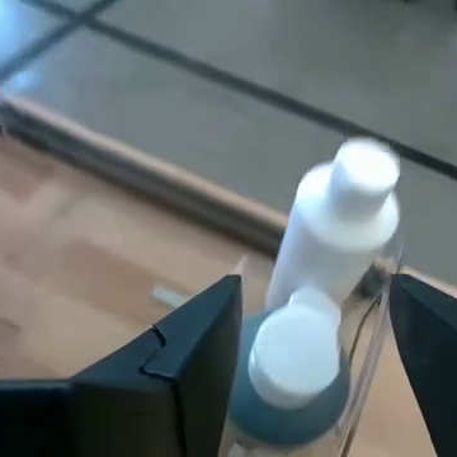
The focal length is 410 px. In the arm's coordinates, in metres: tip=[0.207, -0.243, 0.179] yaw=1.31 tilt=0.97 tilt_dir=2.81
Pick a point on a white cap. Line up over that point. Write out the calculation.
White cap: pixel (288, 373)
Going straight down, the gripper lands at: (270, 422)
Gap right in the image ≈ -0.006 m (measured in the arm's xy plane; from this camera angle, the point appears right of the landing spot)
Gap up in the image ≈ -0.010 m (measured in the arm's xy plane; from this camera angle, the point appears above the landing spot)
Image right, in the arm's axes = (cos(yaw), sin(yaw)) = (cos(1.31), sin(1.31)) = (0.258, 0.966)
Image up, in the arm's axes = (-sin(yaw), cos(yaw)) = (-0.966, 0.258)
Move = gap right × image right + gap up × image up = -0.006 × (0.258, 0.966) + (-0.010) × (-0.966, 0.258) = (0.008, -0.008) m
Goal = tip + move = (0.207, -0.243) + (0.008, -0.008) = (0.215, -0.251) m
Length of the move = √(0.008² + (-0.008)²) = 0.011 m
Already lined up (within 0.02 m)? 0.011 < 0.02, so yes
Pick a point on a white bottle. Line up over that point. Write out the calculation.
White bottle: pixel (333, 235)
Going straight down, the gripper lands at: (270, 422)
Gap right in the image ≈ 0.015 m
Gap up in the image ≈ 0.053 m
Image right, in the arm's axes = (cos(yaw), sin(yaw)) = (cos(1.31), sin(1.31)) = (0.258, 0.966)
Image up, in the arm's axes = (-sin(yaw), cos(yaw)) = (-0.966, 0.258)
Move = gap right × image right + gap up × image up = 0.015 × (0.258, 0.966) + 0.053 × (-0.966, 0.258) = (-0.047, 0.028) m
Goal = tip + move = (0.207, -0.243) + (-0.047, 0.028) = (0.160, -0.215) m
Length of the move = √((-0.047)² + 0.028²) = 0.055 m
Already lined up (within 0.02 m)? 0.055 ≥ 0.02, so no
